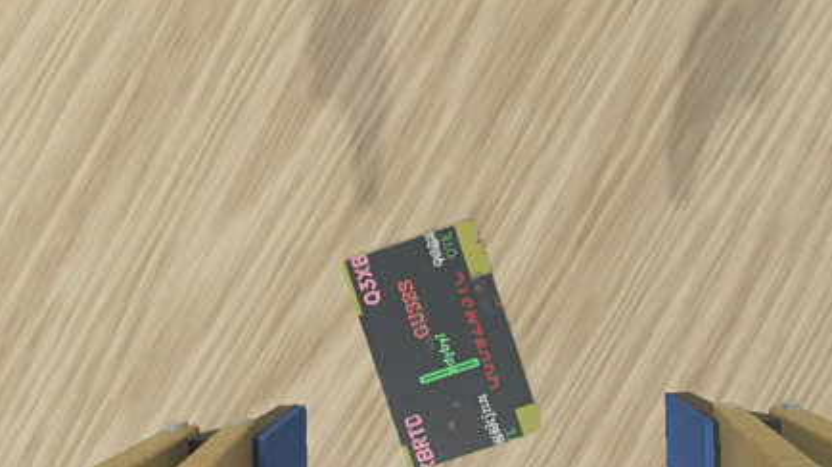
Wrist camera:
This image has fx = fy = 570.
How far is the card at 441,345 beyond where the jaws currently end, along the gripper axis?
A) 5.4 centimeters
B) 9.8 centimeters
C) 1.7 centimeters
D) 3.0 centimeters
A
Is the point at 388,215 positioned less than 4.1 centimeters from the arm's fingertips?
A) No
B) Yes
A
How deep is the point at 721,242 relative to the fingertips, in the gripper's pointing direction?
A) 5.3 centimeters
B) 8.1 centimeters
A
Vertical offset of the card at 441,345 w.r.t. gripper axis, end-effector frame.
Up 1.8 centimeters
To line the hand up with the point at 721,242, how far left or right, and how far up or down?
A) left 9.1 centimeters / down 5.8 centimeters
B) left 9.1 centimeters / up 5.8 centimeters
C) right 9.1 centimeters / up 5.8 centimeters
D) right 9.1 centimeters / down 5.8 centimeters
C
